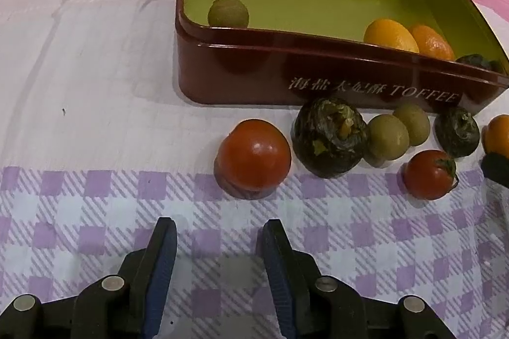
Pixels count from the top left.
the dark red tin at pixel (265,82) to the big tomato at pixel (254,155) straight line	0.042 m
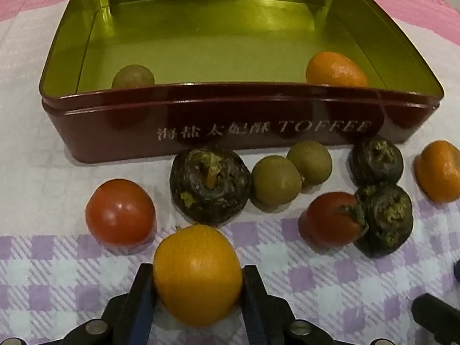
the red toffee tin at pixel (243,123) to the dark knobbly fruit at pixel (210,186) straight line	0.037 m
